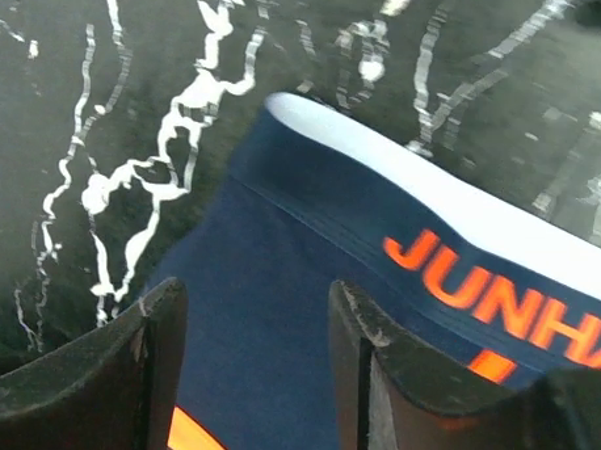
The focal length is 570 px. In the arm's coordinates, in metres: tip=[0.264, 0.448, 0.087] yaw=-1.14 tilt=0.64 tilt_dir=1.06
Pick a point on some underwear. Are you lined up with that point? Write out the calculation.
Underwear: pixel (335, 206)
Spot straight below the gripper: (330, 215)
Gap right in the picture ≈ 0.001 m
Gap up in the picture ≈ 0.004 m
Picture right, in the arm's axes = (cos(yaw), sin(yaw)) = (cos(-1.14), sin(-1.14)) = (0.418, -0.909)
Picture up, in the arm's axes = (-sin(yaw), cos(yaw)) = (0.909, 0.418)
Move = gap right · picture right + gap up · picture up = 0.001 · (0.418, -0.909) + 0.004 · (0.909, 0.418) = (0.004, 0.001) m
Goal = tip + move = (0.264, 0.448) + (0.004, 0.001) = (0.268, 0.449) m
Length of the move = √(0.004² + 0.001²) = 0.004 m
Lined up (within 0.02 m)? 0.004 < 0.02, so yes
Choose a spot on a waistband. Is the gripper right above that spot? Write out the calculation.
Waistband: pixel (466, 255)
Spot straight below the gripper: (330, 215)
Gap right in the picture ≈ 0.047 m
Gap up in the picture ≈ -0.005 m
Picture right, in the arm's axes = (cos(yaw), sin(yaw)) = (cos(-1.14), sin(-1.14)) = (0.418, -0.909)
Picture up, in the arm's axes = (-sin(yaw), cos(yaw)) = (0.909, 0.418)
Move = gap right · picture right + gap up · picture up = 0.047 · (0.418, -0.909) + (-0.005) · (0.909, 0.418) = (0.015, -0.045) m
Goal = tip + move = (0.264, 0.448) + (0.015, -0.045) = (0.279, 0.403) m
Length of the move = √(0.015² + (-0.045)²) = 0.047 m
Lined up (within 0.02 m)? 0.047 ≥ 0.02, so no
